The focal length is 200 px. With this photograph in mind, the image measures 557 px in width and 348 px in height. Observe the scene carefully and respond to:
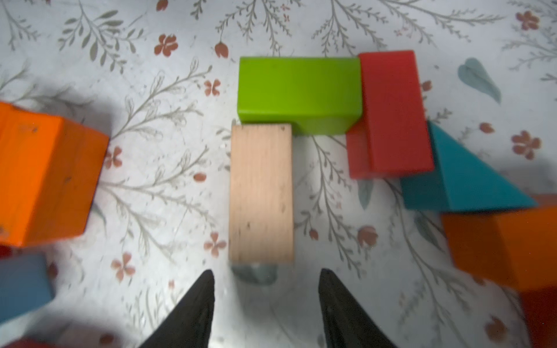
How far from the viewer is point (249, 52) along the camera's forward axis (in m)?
0.13

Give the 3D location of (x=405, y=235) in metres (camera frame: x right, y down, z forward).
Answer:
(0.077, 0.034, 0.111)

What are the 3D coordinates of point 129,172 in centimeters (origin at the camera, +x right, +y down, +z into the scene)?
(-8.6, 0.1, 12.0)

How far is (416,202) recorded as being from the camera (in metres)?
0.10

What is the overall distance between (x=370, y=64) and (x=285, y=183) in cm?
7.0

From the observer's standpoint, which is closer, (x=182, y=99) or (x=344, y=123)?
(x=344, y=123)

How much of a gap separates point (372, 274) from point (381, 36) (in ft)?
0.46

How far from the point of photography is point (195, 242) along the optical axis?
0.372 feet

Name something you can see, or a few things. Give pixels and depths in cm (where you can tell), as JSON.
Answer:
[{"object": "teal wedge", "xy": [470, 180], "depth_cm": 8.7}, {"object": "orange block", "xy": [506, 241]}, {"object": "green block", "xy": [298, 90], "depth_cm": 9.5}, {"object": "tan block", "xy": [260, 193], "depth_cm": 8.8}, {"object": "red block", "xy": [392, 110], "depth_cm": 9.3}]

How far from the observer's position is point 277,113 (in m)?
0.09

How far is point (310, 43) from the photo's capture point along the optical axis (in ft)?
0.43

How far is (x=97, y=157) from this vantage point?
0.384ft

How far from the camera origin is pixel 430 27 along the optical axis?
0.13 meters

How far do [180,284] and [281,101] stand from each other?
4.25 inches

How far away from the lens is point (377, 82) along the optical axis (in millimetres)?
95

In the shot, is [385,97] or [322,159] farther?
[322,159]

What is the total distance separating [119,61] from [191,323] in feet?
0.51

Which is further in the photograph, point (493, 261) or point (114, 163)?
point (114, 163)
